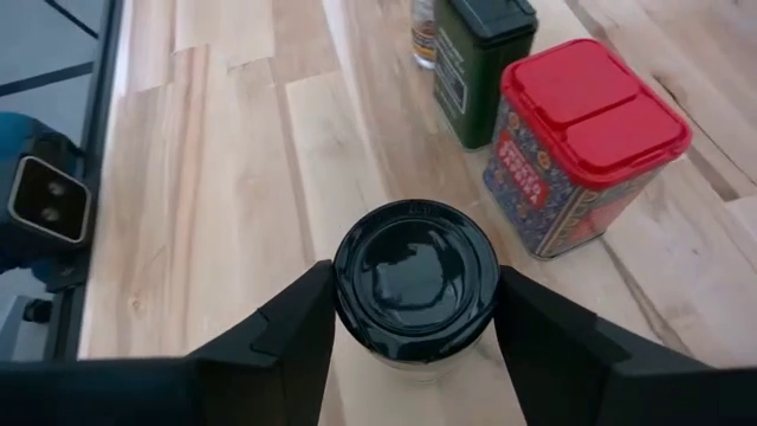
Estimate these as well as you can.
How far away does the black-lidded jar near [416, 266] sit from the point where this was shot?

~9.9 cm

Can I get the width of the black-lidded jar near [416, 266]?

~4.3 cm

